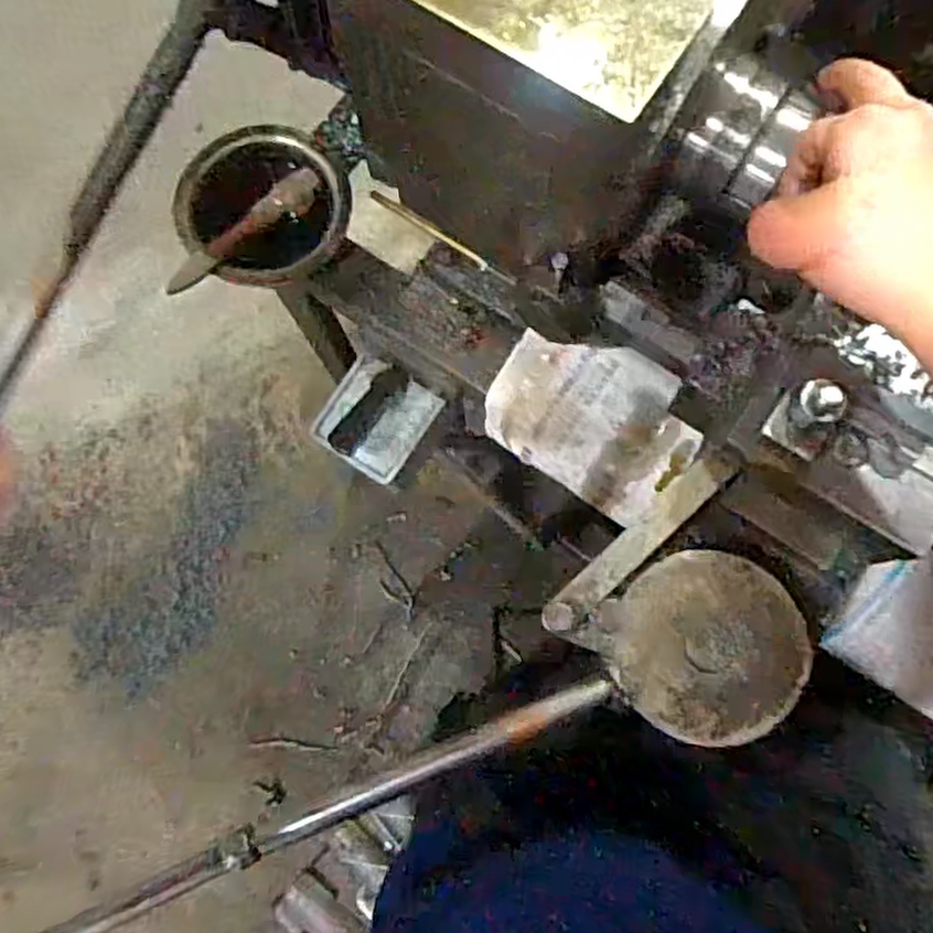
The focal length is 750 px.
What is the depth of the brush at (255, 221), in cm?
58.7
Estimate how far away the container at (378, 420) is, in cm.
65.2
